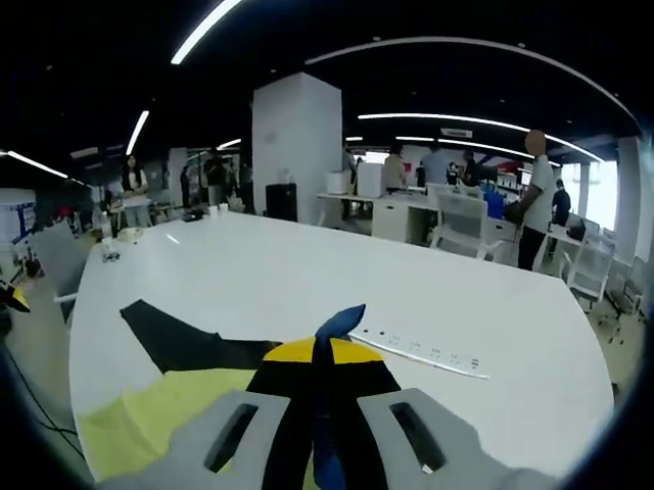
Question: Compare the depth of point (346, 281) and the white power strip at (424, 352); which is closer to the camera?
(A) point (346, 281)
(B) the white power strip at (424, 352)
Answer: B

Question: Compare the depth of point (442, 403) and point (493, 325); which is closer to the camera?
(A) point (493, 325)
(B) point (442, 403)
Answer: B

Question: Compare the depth of point (330, 199) and point (502, 279); which is closer to the camera?
(A) point (330, 199)
(B) point (502, 279)
Answer: B

Question: Compare the depth of point (310, 71) and point (243, 320); which is closer to the camera?
(A) point (243, 320)
(B) point (310, 71)
Answer: A

Question: What's the length of the vector from point (346, 281) to the white power strip at (424, 352)?
(A) 6.8 inches
(B) 21.5 inches
(C) 3.8 inches
(D) 12.1 inches
Answer: D

